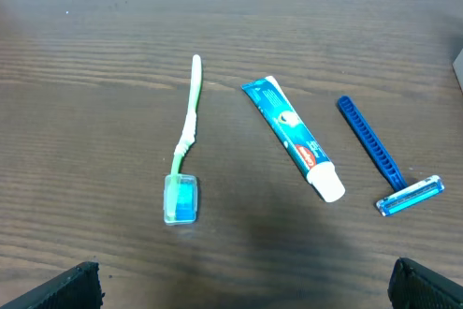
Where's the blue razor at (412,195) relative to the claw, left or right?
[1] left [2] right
2
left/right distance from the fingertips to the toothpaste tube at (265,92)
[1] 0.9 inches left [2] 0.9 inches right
2
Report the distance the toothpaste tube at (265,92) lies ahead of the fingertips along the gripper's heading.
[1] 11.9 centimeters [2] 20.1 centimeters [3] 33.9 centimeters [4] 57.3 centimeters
2
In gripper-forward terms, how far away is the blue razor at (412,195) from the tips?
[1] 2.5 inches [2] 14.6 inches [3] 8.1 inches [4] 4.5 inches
4
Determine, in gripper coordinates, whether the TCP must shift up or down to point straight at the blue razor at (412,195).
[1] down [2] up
1
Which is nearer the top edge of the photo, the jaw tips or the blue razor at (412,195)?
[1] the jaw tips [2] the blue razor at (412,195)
2
